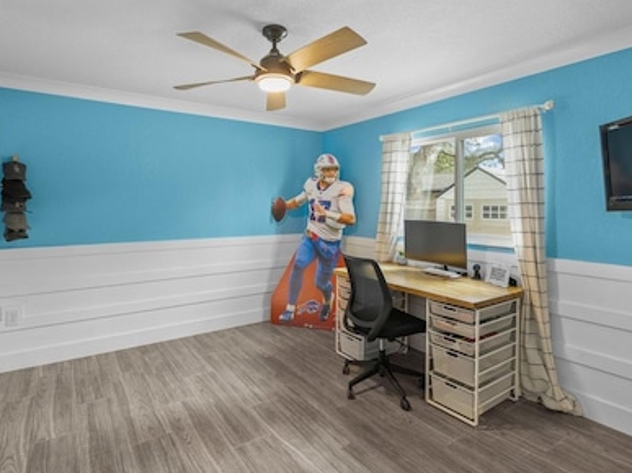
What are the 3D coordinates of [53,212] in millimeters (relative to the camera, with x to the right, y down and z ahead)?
(-2236, -210, 2997)

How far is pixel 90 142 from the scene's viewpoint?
3.12 meters

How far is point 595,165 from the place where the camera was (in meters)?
2.41

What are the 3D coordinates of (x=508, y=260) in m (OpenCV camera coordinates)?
(1.42, 0.16, 2.87)

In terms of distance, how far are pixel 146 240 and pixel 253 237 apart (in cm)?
116

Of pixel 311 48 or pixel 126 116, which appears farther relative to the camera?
pixel 126 116

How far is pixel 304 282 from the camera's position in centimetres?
402

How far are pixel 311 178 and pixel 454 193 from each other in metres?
1.62

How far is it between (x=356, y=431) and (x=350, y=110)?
9.99 ft

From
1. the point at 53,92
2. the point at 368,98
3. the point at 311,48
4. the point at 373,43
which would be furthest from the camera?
the point at 368,98

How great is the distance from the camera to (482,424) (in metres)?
2.39

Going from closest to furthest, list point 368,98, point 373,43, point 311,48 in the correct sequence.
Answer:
point 311,48 → point 373,43 → point 368,98

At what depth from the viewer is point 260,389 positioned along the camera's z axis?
272 centimetres

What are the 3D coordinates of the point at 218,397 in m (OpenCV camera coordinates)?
(-0.69, 1.10, 2.59)

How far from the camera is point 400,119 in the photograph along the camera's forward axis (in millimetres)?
3682

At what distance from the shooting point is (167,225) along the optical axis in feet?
11.7

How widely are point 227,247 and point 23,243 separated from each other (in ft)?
5.87

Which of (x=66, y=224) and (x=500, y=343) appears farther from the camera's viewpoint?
(x=66, y=224)

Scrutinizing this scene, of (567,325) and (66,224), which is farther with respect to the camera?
(66,224)

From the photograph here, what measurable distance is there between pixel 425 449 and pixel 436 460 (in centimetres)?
10

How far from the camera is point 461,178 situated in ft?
10.8

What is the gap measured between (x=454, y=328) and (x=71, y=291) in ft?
10.0

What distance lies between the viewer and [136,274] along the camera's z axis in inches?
134
